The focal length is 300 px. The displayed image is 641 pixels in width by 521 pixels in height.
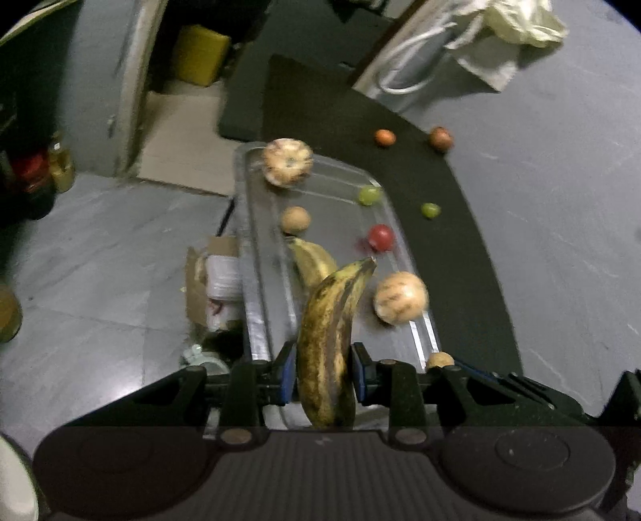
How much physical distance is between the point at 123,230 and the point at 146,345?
17.05 inches

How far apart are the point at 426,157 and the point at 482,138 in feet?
0.55

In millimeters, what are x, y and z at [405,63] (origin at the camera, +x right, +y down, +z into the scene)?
(252, -663, 722)

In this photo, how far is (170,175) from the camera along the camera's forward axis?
108.0 centimetres

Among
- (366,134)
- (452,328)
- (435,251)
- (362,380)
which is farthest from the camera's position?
(366,134)

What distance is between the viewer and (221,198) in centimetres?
118.3

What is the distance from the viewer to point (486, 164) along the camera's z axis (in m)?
0.57

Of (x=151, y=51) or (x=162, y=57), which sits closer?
(x=151, y=51)

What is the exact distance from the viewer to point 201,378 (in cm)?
9.0

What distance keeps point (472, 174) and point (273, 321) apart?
1.980 ft

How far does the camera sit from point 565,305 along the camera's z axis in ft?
1.29

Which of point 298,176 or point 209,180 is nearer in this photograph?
point 298,176

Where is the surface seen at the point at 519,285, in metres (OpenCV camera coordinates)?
(0.373, 0.015, 0.481)

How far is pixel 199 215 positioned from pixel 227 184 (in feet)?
0.72

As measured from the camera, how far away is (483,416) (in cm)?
6.5

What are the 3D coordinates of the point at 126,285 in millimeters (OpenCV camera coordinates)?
(-656, 27, 833)

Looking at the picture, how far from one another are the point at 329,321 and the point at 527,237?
1.712ft

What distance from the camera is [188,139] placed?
1204 mm

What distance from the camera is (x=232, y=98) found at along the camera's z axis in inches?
45.05

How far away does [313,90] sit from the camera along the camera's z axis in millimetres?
467

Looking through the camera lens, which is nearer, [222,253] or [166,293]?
[222,253]

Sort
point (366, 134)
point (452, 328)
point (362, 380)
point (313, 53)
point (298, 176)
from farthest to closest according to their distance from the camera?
1. point (313, 53)
2. point (366, 134)
3. point (452, 328)
4. point (298, 176)
5. point (362, 380)

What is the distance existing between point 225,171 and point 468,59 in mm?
1081
